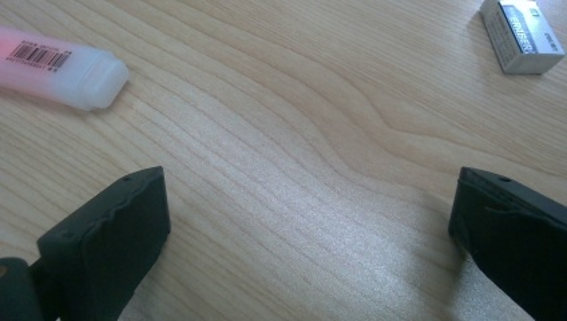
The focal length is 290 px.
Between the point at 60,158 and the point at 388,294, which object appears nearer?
the point at 388,294

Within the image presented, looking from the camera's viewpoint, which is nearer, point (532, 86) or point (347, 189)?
point (347, 189)

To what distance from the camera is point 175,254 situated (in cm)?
9.4

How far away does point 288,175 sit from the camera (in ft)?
0.35

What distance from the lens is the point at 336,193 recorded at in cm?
10.3

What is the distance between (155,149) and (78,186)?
0.097 ft

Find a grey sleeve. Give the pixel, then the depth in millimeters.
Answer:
(522, 35), 122 millimeters

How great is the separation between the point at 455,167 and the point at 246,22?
11.4 centimetres

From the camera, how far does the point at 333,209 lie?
3.96 inches

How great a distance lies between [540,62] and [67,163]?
19.4 cm

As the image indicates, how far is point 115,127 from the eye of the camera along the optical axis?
11.5cm

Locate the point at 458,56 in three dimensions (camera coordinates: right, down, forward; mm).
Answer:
(80, -47, 132)

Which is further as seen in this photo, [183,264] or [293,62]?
[293,62]

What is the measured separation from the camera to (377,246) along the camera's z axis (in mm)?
95

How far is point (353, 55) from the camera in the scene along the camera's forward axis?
13.3cm

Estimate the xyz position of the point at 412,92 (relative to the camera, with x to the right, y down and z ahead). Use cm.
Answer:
(5.5, -2.9, 12.3)

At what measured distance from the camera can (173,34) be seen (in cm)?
13.9

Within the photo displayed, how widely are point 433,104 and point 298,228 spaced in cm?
7.7

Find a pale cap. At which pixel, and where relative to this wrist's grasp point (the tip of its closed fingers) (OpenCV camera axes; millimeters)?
[63, 66], offset (-92, -42, -3)
